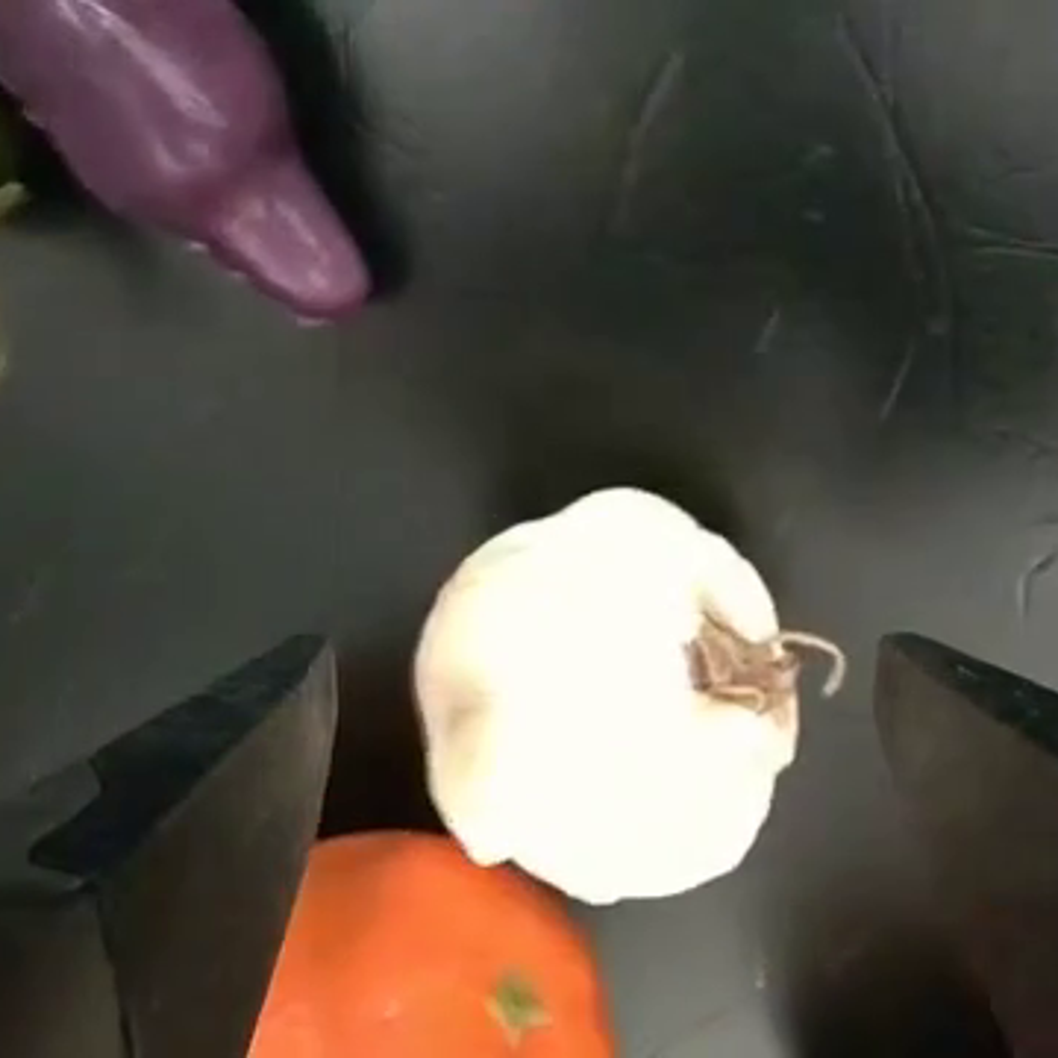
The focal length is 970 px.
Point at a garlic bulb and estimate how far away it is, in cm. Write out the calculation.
Pixel: (606, 665)
Edges: (435, 608), (772, 787)
Span in the image = √((772 − 435)² + (787 − 608)²) = 382 px
Actual span ≈ 4.4 cm
Depth = focal length × actual span / span in the image = 970 × 4.4 / 382 = 11.2 cm
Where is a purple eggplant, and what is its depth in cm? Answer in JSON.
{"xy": [142, 77], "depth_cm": 9.5}
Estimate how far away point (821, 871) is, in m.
0.157
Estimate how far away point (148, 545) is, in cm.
15.6
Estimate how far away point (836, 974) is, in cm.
16.5
